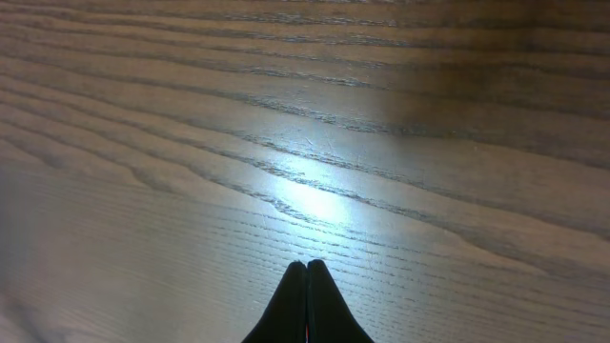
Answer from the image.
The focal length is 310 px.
Please tell me whether point [139, 205] or point [411, 27] is farther from the camera. Answer: point [139, 205]
Between point [268, 226] and point [31, 178], how far is it (cm)? Round it. Write numbers in words. Answer: nineteen centimetres
What distance is point [563, 184] from the camera at (cm)? Round it. Write numbers in words. Answer: eleven centimetres
